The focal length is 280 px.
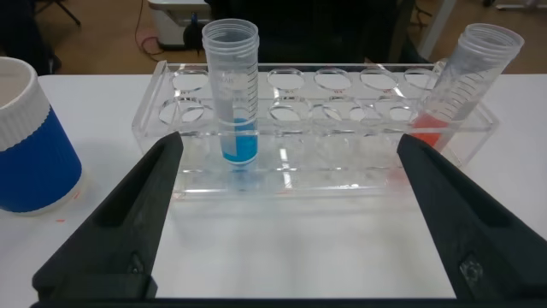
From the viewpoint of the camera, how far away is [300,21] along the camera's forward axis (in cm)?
72.4

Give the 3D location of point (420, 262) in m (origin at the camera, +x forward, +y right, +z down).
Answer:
(0.188, 0.104, 0.075)

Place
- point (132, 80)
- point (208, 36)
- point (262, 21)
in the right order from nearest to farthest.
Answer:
point (208, 36)
point (132, 80)
point (262, 21)

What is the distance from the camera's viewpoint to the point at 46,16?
2.09 m

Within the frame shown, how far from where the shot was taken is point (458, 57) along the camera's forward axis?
0.17 meters

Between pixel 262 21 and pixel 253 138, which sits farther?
pixel 262 21

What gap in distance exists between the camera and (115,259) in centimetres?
7.7

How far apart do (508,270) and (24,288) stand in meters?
0.24

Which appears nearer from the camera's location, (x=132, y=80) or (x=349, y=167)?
(x=349, y=167)

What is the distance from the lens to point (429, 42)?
1.55m

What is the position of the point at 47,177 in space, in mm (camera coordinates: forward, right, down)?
(187, -151, 17)

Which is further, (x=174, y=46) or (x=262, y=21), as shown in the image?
(x=174, y=46)

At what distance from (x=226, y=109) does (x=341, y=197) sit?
117mm

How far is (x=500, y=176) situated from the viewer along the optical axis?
0.787 ft

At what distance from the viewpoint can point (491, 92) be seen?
1.058 ft

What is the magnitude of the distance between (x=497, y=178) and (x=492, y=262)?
8.39 inches

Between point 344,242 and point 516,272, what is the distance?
5.04 inches

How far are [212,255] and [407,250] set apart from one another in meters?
0.14

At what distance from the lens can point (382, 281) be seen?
17.9cm

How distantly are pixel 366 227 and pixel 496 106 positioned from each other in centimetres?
23.4

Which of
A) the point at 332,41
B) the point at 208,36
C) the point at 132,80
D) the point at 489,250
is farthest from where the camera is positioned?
the point at 332,41

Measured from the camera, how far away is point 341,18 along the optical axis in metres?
0.70

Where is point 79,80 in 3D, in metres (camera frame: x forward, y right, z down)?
(0.318, -0.220, -0.084)
